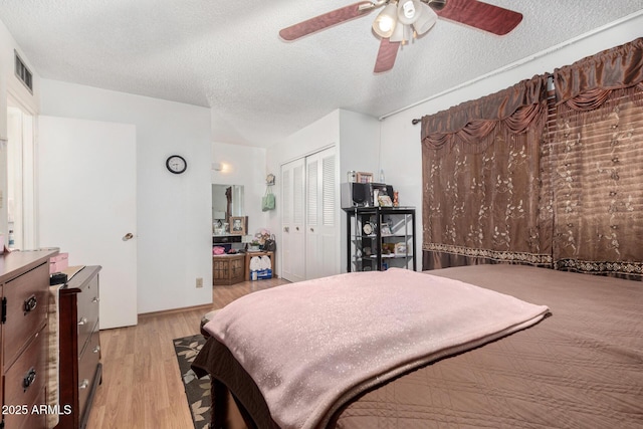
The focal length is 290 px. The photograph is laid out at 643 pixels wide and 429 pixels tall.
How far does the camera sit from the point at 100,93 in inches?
115

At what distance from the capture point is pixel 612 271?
5.95 ft

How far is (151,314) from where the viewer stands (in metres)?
3.12

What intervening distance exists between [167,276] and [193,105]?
6.42ft

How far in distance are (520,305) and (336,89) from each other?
8.18 ft

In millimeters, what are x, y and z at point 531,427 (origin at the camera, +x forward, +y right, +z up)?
(493, 356, -361)

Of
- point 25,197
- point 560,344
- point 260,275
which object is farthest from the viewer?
point 260,275

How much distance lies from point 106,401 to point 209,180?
2273mm

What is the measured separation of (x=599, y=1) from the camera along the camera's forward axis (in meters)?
1.70

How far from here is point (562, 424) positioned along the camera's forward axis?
0.50 m

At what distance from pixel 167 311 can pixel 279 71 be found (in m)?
2.75

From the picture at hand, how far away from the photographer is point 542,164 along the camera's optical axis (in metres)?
2.13

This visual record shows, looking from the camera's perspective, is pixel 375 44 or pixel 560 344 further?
pixel 375 44

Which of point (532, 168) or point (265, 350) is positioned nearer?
point (265, 350)

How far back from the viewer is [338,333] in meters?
0.81

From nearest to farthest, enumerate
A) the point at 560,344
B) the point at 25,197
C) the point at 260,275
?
the point at 560,344
the point at 25,197
the point at 260,275

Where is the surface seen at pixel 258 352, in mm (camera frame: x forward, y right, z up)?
(853, -184, -403)

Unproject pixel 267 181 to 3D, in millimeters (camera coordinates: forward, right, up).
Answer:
(5141, -949, 585)

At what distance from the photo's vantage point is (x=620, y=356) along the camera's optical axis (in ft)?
2.49

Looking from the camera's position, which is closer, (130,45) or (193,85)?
(130,45)

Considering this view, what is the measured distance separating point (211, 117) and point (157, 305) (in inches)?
91.3

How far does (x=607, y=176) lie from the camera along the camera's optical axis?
1830 mm

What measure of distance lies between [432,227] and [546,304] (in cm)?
176
